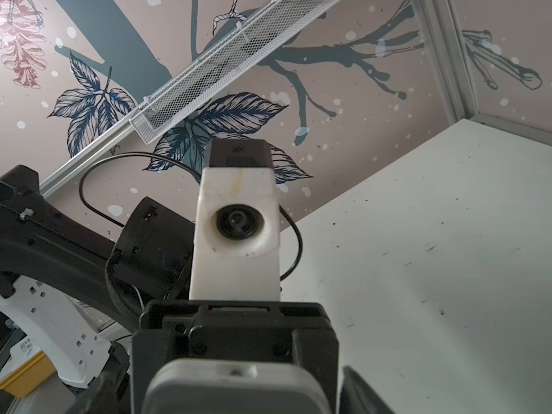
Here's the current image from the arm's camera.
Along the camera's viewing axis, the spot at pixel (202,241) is 13 cm out.
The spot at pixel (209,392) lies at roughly 8 cm from the camera.
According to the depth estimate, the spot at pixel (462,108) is 68 cm from the camera.
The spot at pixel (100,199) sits 66 cm from the camera.
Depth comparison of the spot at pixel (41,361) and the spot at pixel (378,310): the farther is the spot at pixel (41,361).
